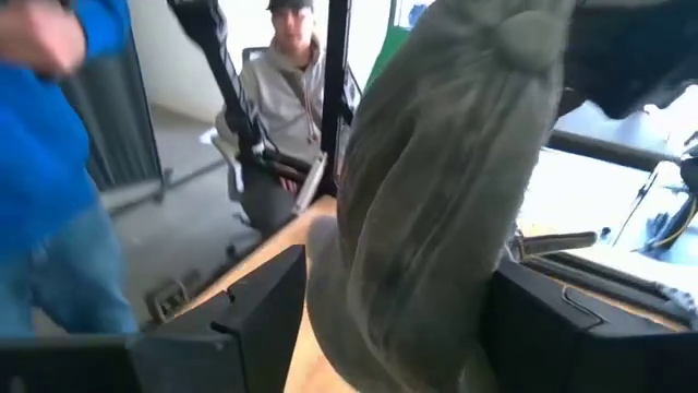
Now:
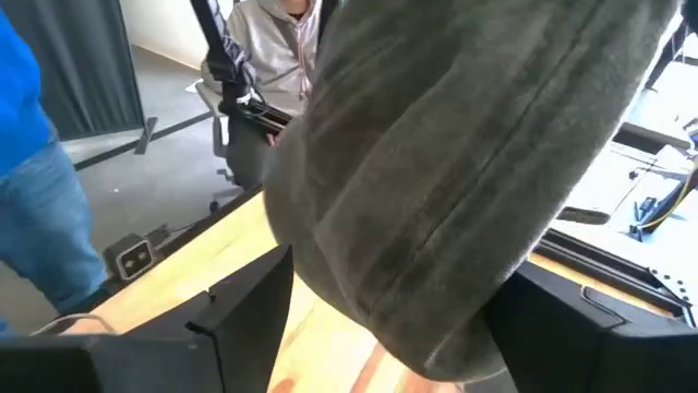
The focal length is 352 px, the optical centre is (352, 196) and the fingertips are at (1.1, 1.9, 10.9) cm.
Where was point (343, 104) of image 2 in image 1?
[360, 174]
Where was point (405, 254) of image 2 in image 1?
[397, 277]
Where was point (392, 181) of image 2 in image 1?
[387, 221]
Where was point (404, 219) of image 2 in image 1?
[395, 249]
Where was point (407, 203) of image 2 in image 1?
[397, 236]
